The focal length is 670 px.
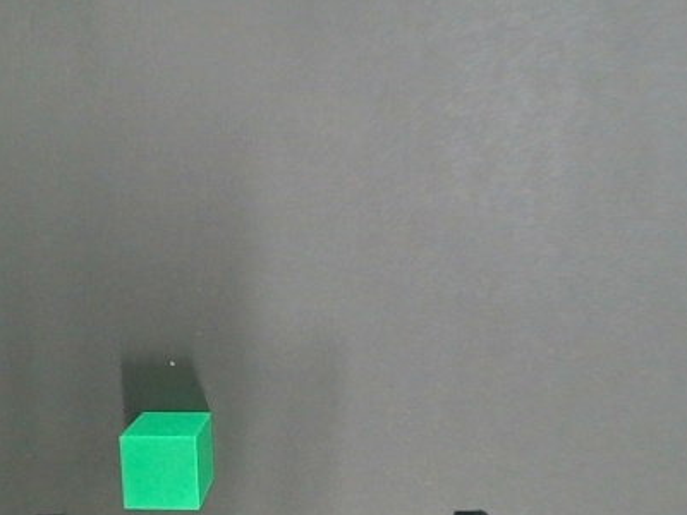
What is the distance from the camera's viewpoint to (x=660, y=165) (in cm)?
31.5

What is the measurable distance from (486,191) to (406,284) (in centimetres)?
5.7

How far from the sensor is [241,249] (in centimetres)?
32.1

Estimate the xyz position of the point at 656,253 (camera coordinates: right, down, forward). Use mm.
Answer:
(145, -1, 318)

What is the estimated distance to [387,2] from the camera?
1.013ft

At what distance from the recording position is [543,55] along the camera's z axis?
1.019 ft

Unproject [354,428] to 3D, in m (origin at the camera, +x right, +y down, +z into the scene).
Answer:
(0.005, 0.085, 0.327)

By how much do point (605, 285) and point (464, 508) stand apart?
0.129m

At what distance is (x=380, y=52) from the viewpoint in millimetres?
311

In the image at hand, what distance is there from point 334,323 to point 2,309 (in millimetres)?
166

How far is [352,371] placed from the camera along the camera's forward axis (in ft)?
1.067

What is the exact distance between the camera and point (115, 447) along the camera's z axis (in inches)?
12.83

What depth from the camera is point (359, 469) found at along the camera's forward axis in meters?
0.328

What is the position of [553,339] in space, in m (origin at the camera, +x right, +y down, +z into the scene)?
(0.100, 0.039, 0.321)

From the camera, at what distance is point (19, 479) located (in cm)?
32.7

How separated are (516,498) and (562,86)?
0.649 feet

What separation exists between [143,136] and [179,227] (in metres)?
0.046

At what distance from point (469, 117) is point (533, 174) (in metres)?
0.039
